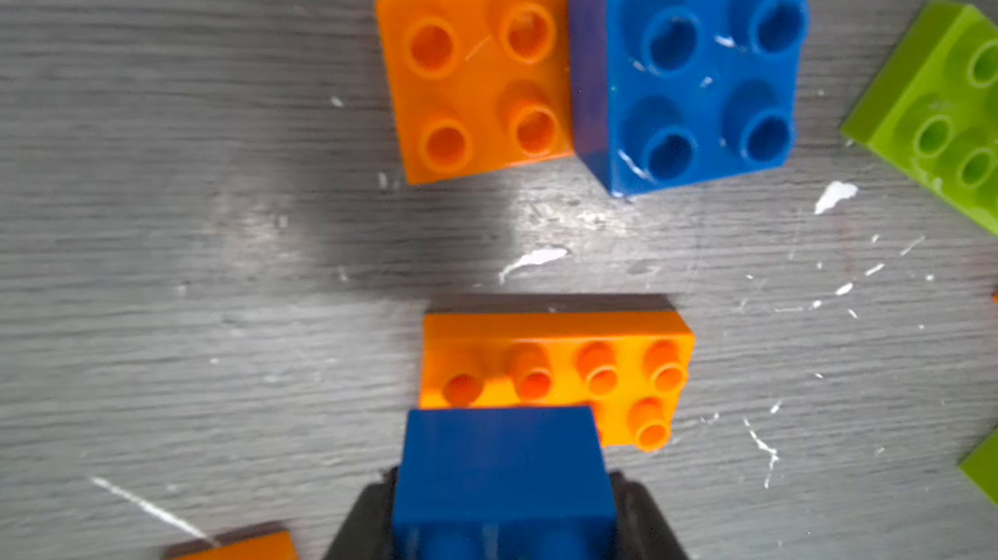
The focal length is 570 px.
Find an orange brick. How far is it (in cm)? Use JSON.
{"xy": [554, 366], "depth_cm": 12.4}
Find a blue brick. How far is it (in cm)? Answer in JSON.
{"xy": [500, 455], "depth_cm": 7.9}
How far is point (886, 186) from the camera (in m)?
0.138
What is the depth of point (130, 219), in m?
0.104
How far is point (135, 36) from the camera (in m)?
0.093
